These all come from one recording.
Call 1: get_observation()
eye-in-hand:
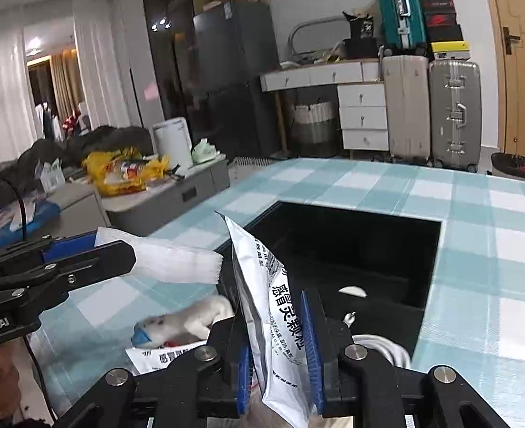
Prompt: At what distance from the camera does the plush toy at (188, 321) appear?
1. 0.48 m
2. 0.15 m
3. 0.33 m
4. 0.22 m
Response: 4. 0.22 m

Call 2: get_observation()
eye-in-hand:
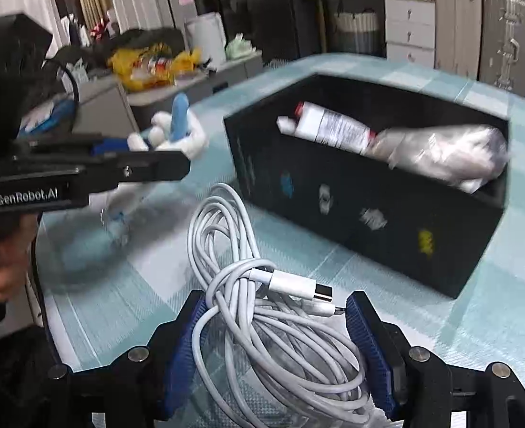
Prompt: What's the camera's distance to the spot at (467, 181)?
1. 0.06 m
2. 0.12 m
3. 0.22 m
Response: 2. 0.12 m

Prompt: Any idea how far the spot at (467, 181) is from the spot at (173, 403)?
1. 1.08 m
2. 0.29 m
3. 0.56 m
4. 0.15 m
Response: 4. 0.15 m

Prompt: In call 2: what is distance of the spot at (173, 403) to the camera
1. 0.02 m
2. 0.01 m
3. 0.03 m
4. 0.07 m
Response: 4. 0.07 m

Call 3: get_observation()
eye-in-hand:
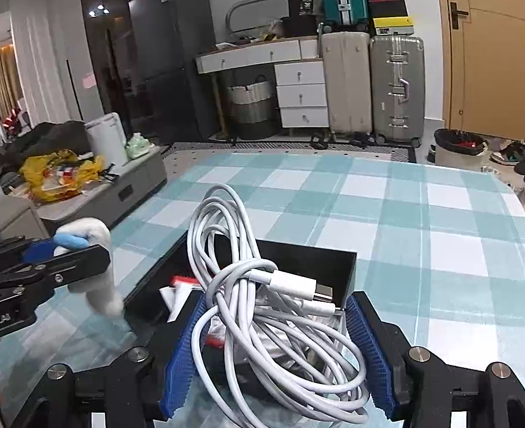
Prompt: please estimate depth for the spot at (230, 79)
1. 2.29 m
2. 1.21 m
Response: 1. 2.29 m

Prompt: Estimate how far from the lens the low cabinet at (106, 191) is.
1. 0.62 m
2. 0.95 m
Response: 2. 0.95 m

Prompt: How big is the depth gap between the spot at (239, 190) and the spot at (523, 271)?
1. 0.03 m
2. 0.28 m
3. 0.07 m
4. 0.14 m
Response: 2. 0.28 m

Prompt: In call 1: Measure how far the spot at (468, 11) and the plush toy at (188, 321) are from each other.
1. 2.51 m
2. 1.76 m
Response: 1. 2.51 m

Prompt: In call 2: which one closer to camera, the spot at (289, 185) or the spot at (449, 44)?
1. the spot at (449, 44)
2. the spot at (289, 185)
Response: 2. the spot at (289, 185)

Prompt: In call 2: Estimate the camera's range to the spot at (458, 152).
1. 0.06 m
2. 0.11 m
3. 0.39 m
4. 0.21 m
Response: 2. 0.11 m

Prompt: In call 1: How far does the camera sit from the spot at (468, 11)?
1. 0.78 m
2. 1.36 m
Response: 2. 1.36 m

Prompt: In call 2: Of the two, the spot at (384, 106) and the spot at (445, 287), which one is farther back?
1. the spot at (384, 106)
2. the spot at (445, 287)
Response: 1. the spot at (384, 106)

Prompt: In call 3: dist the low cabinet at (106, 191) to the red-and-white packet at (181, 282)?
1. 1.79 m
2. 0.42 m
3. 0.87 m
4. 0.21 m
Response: 3. 0.87 m

